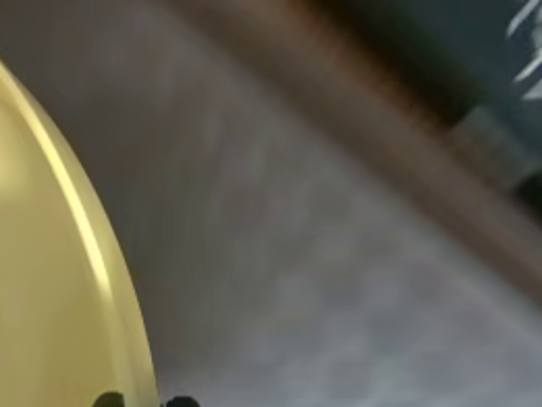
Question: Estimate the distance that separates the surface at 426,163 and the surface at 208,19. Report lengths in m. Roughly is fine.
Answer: 0.08 m

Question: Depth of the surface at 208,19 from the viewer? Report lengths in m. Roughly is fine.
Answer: 0.20 m

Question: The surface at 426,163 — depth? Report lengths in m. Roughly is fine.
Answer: 0.20 m

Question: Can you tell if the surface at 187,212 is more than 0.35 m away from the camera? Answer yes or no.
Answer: no

